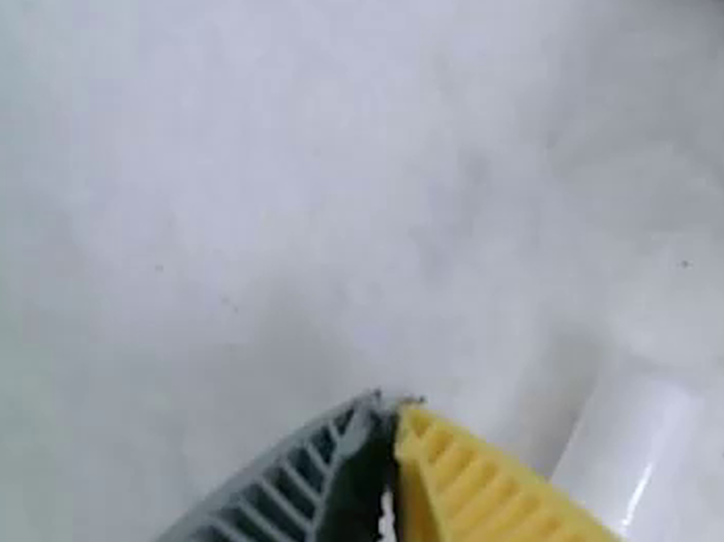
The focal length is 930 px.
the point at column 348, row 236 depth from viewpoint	7.5 inches
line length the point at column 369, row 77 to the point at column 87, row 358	3.2 inches
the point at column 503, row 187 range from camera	7.4 inches
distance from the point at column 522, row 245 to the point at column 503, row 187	0.5 inches
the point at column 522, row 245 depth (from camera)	7.1 inches
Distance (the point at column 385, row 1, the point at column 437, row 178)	1.7 inches
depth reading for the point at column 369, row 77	7.8 inches
